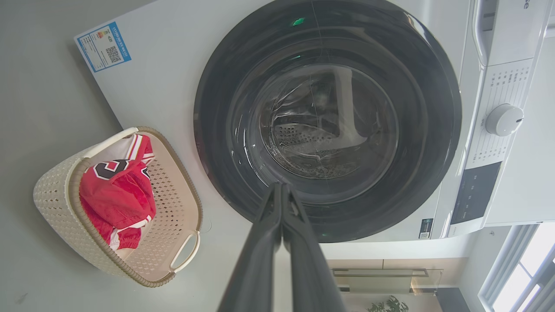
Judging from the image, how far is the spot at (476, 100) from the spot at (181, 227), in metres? 0.592 m
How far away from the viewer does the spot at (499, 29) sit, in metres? 0.305 m
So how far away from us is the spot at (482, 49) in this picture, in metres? 0.320 m
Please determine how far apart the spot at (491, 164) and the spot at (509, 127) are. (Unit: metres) 0.095 m
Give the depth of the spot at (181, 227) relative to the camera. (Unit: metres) 0.417 m
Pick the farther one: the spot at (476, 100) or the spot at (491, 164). the spot at (491, 164)
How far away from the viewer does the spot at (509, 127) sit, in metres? 0.368 m
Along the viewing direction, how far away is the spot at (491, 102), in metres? 0.362 m
